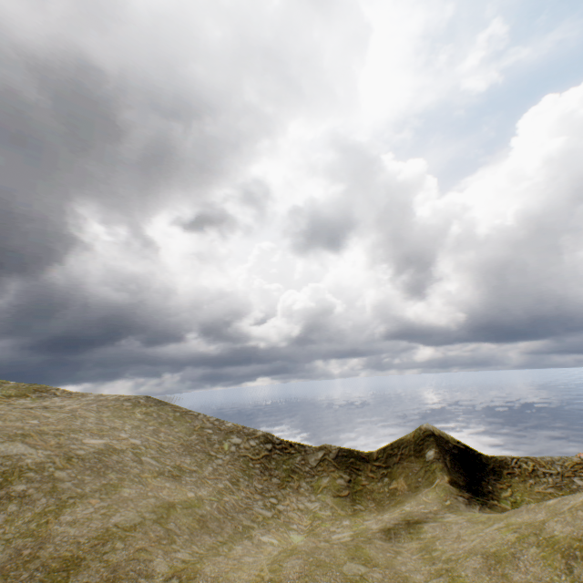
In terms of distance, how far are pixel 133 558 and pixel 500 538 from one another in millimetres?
13232

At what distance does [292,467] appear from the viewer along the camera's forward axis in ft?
88.2

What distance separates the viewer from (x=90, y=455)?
56.0ft

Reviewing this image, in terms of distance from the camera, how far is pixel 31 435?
55.3ft

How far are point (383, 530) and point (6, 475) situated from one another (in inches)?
723

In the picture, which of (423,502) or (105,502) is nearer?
(105,502)

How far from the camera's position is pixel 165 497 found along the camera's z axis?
15.7 metres

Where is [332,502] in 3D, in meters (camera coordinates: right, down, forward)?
(3.19, 16.62, 22.97)

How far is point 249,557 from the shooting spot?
486 inches

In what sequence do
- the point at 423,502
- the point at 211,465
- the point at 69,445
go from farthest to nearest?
1. the point at 211,465
2. the point at 423,502
3. the point at 69,445

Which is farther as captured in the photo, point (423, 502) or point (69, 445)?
point (423, 502)

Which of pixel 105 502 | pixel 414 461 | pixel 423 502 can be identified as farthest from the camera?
pixel 414 461

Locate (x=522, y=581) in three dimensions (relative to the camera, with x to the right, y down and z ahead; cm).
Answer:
(676, 850, 854)

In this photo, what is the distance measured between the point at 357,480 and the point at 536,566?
750 inches

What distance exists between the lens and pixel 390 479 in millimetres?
25172

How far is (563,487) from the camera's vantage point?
896 inches

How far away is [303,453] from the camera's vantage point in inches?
1140

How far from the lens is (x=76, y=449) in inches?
677

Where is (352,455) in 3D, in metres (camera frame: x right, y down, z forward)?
(6.00, 16.05, 28.45)

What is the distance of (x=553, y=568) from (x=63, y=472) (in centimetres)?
1997

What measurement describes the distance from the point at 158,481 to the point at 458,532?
16.1 m

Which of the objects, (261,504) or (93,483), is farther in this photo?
(261,504)

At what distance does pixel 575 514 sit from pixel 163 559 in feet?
46.6
